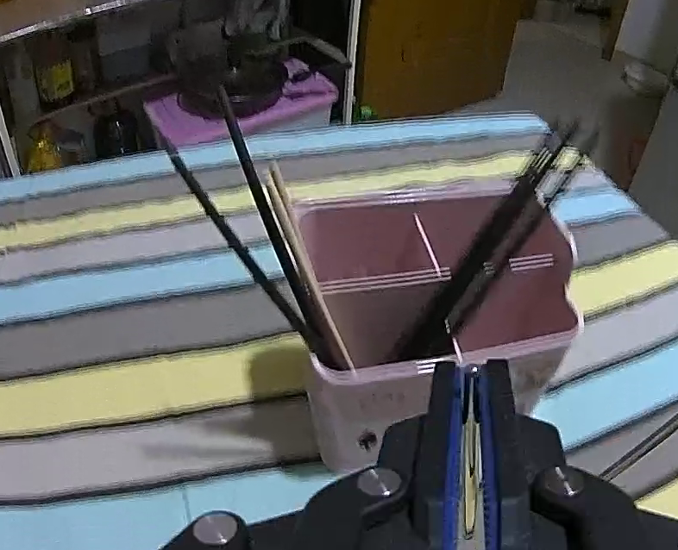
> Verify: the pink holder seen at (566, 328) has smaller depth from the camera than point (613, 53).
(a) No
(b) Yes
(b) Yes
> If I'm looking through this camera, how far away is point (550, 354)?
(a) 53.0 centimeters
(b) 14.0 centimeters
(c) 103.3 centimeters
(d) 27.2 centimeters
(d) 27.2 centimeters
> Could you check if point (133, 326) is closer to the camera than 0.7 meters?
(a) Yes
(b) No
(a) Yes
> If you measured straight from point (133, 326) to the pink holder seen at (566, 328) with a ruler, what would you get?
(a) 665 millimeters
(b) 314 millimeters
(b) 314 millimeters
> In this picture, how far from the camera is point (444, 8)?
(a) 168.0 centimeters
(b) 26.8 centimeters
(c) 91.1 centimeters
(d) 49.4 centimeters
(a) 168.0 centimeters
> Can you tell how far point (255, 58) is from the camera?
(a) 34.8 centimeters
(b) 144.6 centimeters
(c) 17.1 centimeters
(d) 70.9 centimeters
(b) 144.6 centimeters
